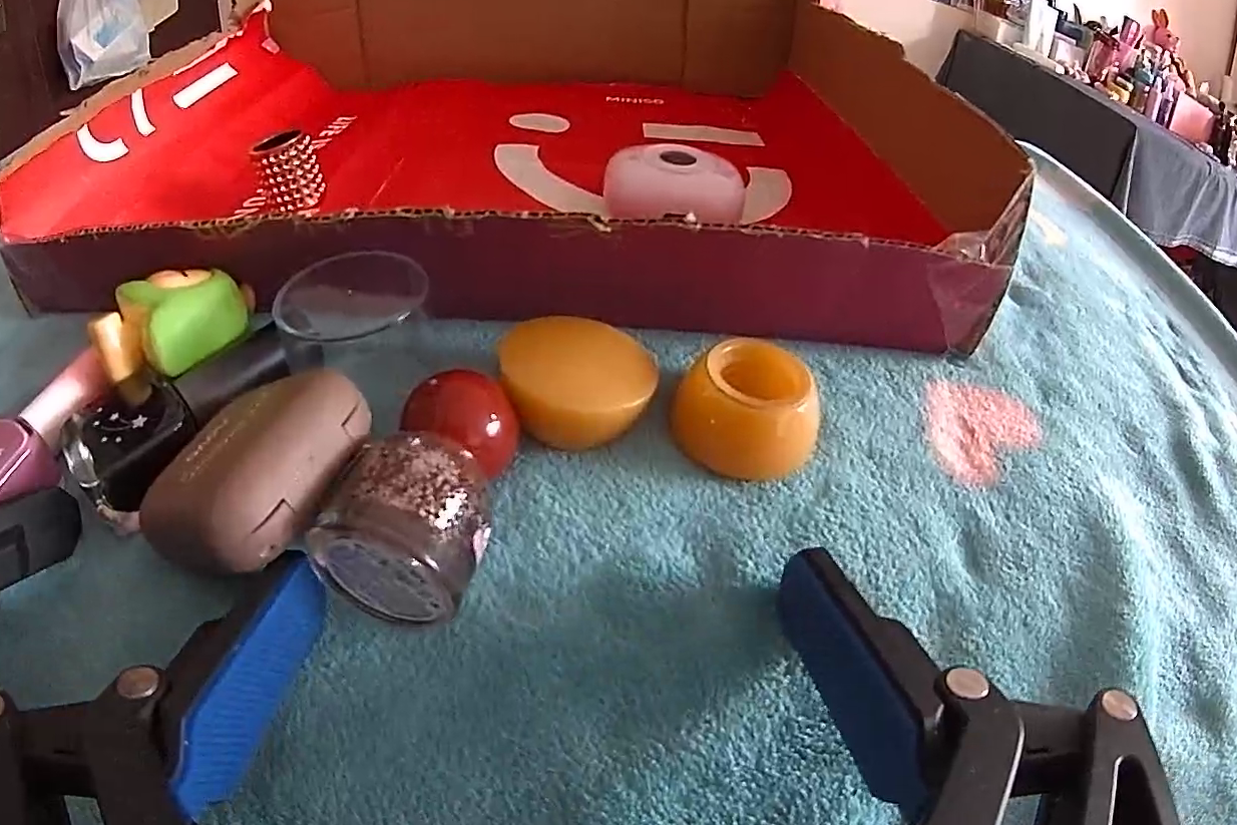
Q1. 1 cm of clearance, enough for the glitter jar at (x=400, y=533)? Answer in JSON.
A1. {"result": false}

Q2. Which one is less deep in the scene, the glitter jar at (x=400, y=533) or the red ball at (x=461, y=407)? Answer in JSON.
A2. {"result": "glitter jar"}

